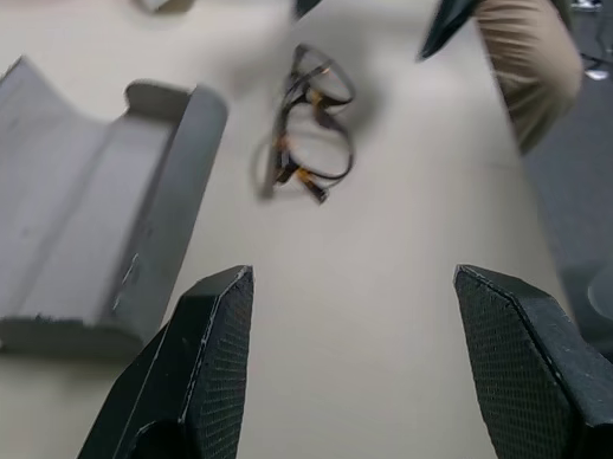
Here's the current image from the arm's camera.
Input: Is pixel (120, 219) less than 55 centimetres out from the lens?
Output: yes
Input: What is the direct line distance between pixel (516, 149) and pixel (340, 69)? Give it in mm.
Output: about 128 millimetres
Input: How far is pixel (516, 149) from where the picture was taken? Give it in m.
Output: about 0.28 metres
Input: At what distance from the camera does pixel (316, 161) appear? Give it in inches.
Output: about 10 inches
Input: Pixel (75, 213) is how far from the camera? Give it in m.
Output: about 0.23 metres
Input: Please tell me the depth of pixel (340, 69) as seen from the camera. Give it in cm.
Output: about 32 centimetres
